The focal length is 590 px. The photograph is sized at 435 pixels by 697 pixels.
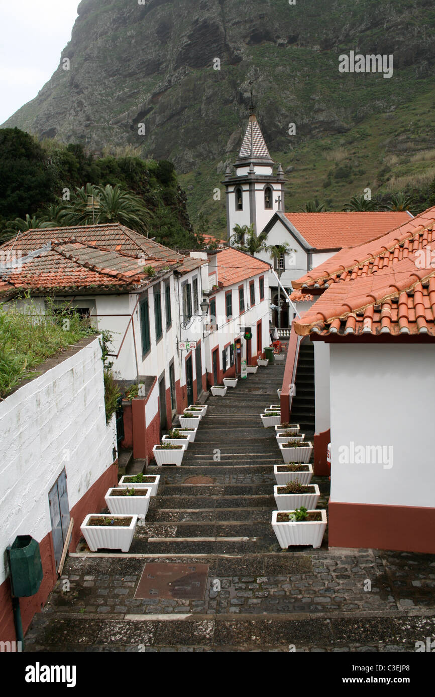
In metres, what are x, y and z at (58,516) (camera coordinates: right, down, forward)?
(-2.05, 2.16, 7.59)

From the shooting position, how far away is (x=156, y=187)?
43969 millimetres

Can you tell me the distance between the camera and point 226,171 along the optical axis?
54812 millimetres

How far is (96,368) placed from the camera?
9836mm

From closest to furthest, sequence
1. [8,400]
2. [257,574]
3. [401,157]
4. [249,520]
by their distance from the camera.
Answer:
[8,400] < [257,574] < [249,520] < [401,157]

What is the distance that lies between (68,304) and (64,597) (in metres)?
6.66

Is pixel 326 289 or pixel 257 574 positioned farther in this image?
pixel 326 289

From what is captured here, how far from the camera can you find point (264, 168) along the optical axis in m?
52.8

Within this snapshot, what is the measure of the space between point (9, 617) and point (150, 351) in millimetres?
10011

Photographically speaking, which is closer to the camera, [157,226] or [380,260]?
[380,260]

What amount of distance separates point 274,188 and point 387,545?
47.6 meters

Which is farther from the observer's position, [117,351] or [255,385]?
[255,385]

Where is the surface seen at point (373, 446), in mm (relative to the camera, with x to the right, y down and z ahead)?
(2042, 1275, 7691)

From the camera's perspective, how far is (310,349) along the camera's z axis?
20.8 metres

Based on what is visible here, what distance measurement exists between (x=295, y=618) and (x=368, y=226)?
42708 mm

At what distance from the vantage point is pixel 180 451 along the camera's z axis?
43.7 ft

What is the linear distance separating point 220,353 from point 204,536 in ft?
67.5

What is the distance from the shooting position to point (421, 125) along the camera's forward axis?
7275 centimetres

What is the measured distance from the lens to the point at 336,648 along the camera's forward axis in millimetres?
5902

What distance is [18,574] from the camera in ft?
19.1

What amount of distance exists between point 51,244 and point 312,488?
10167 mm

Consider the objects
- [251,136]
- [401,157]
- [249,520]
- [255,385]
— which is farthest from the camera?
[401,157]

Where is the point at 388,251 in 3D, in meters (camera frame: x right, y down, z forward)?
(3.24, -1.85, 11.19)
